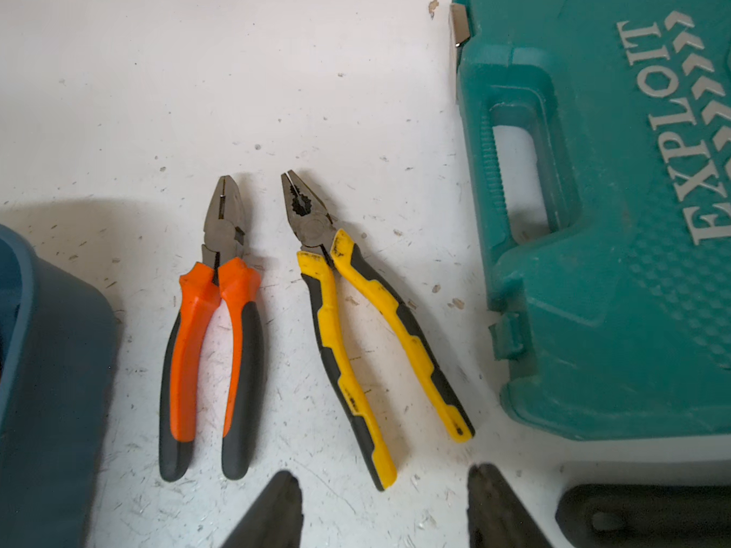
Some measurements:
For a robot that picked up the orange pliers @ (220, 277), which way would it carry it to reach the green tool case @ (691, 88), left or right in the frame? right
If you use the green tool case @ (691, 88) as a reference, is the yellow-handled pliers @ (328, 252) on the left or the right in the photo? left
Gripper should back off from the yellow-handled pliers @ (328, 252). Down or up in the image? down
